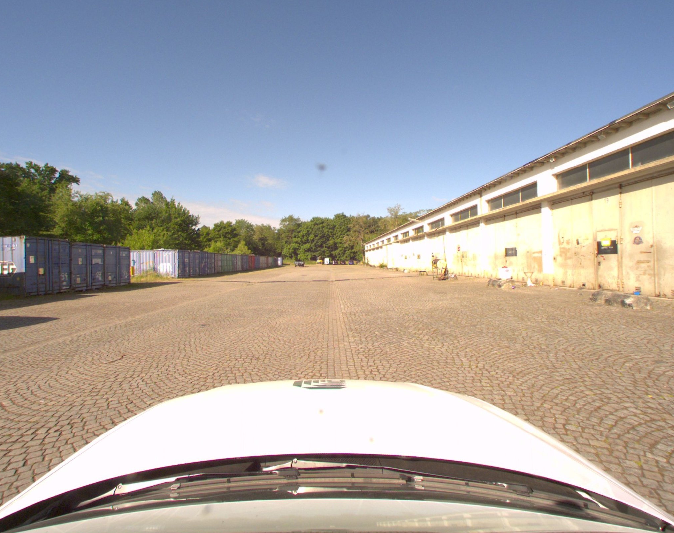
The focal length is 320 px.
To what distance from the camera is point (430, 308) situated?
32.1 ft

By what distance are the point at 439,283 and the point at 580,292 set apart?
702cm

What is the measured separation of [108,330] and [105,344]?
169 cm

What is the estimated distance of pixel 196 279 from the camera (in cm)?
2771

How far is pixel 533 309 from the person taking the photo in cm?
884

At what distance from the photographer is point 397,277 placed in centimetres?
2596

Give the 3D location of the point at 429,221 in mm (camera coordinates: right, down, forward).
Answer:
(8790, -4340, 31535)

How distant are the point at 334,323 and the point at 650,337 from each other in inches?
228

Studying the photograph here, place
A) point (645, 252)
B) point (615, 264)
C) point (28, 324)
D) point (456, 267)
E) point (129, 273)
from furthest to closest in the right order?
point (456, 267) > point (129, 273) > point (615, 264) > point (645, 252) > point (28, 324)

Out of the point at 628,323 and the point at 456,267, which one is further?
the point at 456,267

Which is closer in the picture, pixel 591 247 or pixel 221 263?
pixel 591 247

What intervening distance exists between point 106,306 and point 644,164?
1842 cm

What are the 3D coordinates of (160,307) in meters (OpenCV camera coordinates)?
(-6.60, 1.49, 11.54)

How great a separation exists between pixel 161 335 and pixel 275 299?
21.2 ft

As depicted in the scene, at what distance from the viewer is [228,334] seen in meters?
6.52

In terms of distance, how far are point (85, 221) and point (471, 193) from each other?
50.8 meters

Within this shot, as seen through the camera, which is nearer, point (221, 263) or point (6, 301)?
point (6, 301)

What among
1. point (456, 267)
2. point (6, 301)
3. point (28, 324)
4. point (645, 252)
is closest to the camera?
point (28, 324)

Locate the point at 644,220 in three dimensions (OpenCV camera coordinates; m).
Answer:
(9.51, -1.44, 10.68)

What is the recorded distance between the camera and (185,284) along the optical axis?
75.1ft

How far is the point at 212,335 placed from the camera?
654 centimetres

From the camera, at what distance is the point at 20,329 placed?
7443 millimetres

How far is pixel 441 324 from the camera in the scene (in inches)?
294
